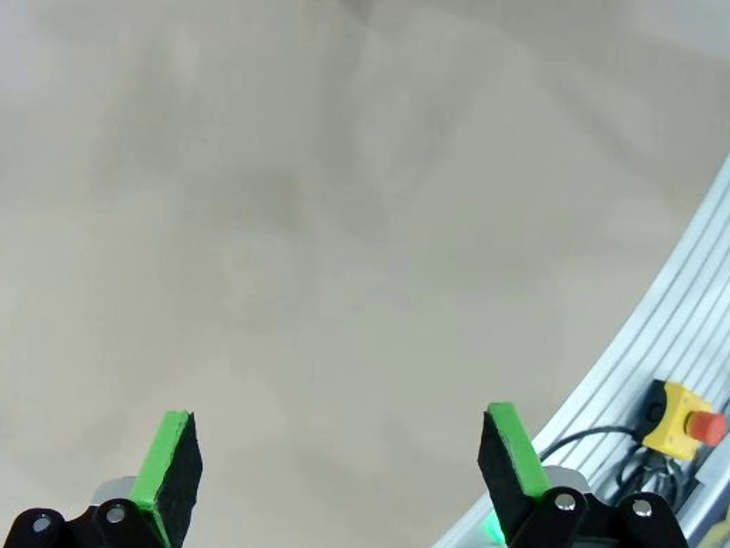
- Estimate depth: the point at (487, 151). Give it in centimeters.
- Looks like 32.2 centimeters.
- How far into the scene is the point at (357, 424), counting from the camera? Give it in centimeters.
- 33.0 centimeters, roughly.
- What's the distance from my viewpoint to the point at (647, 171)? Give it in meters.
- The point at (647, 171) sits about 0.351 meters away.
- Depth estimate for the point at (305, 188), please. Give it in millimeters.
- 302 millimeters, roughly.
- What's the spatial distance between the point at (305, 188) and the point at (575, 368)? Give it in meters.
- Straight line: 0.237 meters.
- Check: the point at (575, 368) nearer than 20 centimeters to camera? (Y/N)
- N
